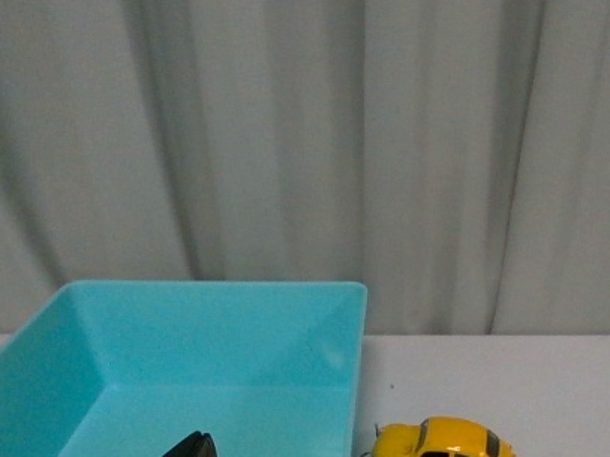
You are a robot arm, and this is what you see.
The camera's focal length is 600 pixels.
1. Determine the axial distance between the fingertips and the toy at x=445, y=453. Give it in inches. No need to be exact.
Around 9 in.
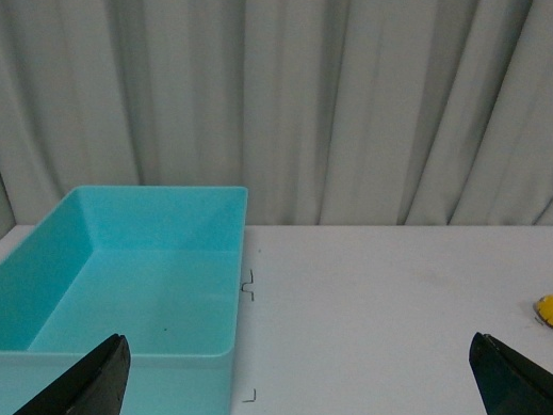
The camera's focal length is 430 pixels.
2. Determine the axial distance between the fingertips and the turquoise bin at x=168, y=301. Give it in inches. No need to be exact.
Around 14 in.
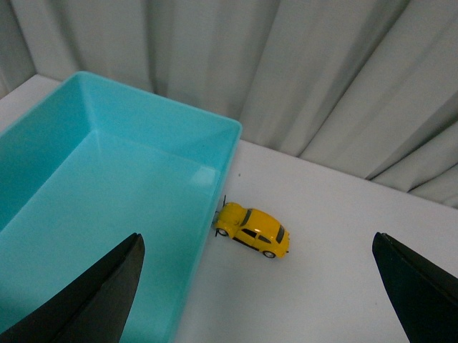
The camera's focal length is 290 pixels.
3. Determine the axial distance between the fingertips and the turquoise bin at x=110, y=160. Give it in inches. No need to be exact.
Around 12 in.
